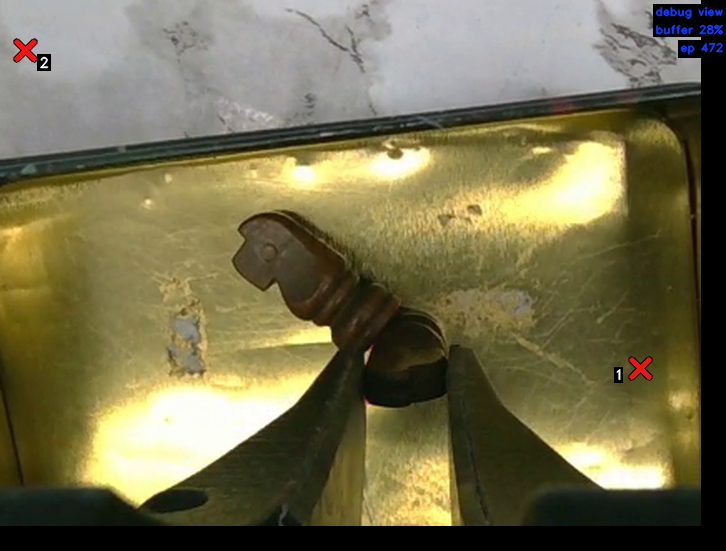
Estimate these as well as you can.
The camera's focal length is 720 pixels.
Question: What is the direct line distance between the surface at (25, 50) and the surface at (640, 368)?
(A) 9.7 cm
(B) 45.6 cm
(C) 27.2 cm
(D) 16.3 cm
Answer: (D)

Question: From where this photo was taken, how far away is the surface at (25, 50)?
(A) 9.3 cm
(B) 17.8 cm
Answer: (B)

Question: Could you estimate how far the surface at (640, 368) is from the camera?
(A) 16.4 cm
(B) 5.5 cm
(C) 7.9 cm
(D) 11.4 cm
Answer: (A)

